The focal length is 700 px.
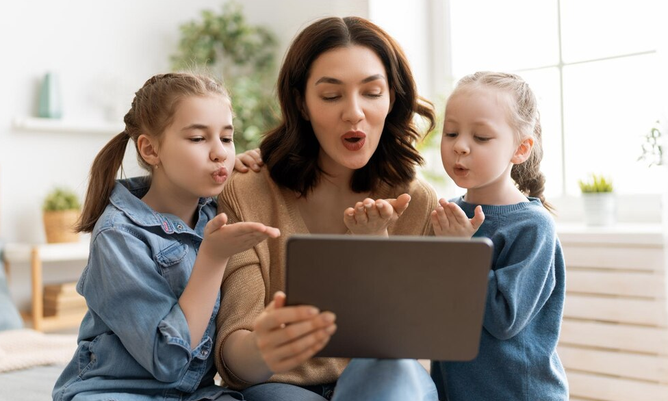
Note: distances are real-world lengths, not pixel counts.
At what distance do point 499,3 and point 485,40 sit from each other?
7.4 inches

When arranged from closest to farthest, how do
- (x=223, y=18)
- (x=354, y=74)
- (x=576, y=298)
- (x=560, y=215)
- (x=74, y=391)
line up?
1. (x=74, y=391)
2. (x=354, y=74)
3. (x=576, y=298)
4. (x=560, y=215)
5. (x=223, y=18)

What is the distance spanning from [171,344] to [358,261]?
414mm

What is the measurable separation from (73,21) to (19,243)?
1.18m

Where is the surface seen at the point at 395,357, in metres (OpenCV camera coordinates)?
(0.09, 0.24, 1.05)

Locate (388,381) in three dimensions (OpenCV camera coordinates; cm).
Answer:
(8, 27, 104)

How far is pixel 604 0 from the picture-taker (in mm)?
2995

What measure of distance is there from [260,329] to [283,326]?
0.04m

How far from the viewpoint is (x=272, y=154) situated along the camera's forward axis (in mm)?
1541

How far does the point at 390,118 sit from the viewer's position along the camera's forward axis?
5.24 ft

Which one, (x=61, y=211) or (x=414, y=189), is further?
(x=61, y=211)

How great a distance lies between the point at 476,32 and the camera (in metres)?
3.48

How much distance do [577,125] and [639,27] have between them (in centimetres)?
47

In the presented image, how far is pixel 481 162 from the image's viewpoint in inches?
52.8

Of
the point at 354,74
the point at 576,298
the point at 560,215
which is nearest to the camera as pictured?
the point at 354,74

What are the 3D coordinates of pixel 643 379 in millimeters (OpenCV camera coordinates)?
(1090, 630, 2467)

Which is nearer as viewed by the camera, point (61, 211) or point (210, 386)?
point (210, 386)

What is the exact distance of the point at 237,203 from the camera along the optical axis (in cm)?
145

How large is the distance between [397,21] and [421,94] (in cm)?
38

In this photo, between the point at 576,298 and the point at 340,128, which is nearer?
the point at 340,128

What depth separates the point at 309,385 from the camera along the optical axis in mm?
1393

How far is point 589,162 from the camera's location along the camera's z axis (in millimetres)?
3065

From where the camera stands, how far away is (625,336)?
2.50 meters
